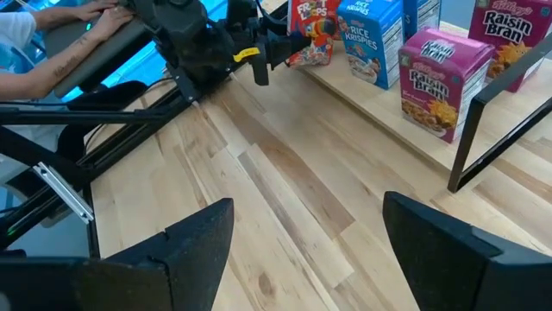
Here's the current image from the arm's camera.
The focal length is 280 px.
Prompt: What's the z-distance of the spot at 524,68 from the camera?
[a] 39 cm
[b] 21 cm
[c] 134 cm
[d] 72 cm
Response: [b] 21 cm

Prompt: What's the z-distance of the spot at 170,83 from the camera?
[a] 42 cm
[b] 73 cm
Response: [b] 73 cm

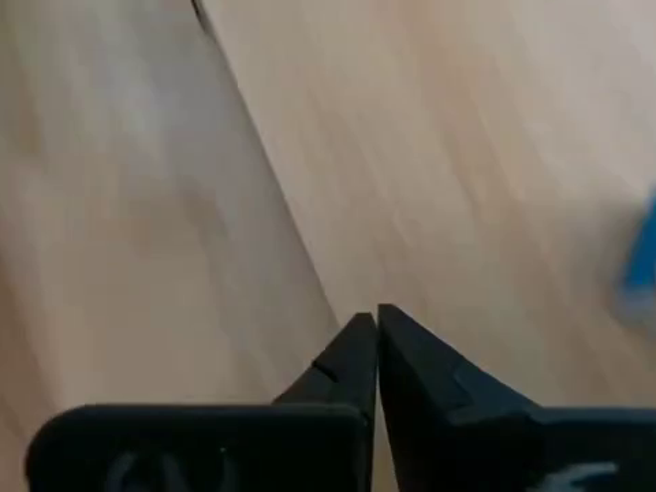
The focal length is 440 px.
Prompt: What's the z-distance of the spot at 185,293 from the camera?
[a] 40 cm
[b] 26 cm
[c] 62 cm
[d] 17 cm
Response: [d] 17 cm

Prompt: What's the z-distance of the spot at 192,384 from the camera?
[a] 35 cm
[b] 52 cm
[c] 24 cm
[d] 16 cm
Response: [d] 16 cm

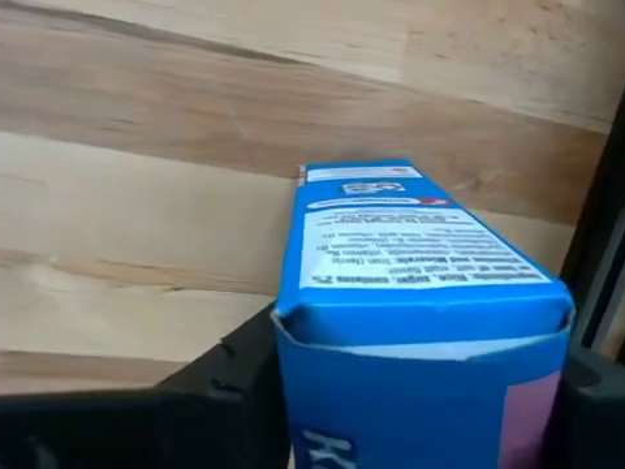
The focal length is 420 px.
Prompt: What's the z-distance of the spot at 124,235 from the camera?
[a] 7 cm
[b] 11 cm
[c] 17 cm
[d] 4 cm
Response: [c] 17 cm

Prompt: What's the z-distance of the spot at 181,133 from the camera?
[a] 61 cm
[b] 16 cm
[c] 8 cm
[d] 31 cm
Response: [b] 16 cm

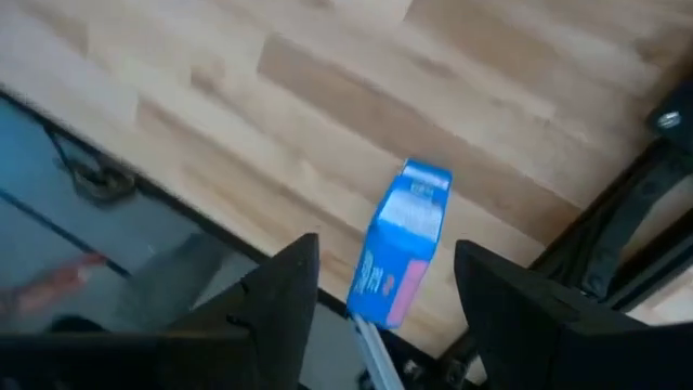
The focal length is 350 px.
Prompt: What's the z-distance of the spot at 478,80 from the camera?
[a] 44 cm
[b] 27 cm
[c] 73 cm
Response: [b] 27 cm

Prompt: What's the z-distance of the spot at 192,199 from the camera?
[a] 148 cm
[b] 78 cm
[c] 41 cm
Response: [c] 41 cm

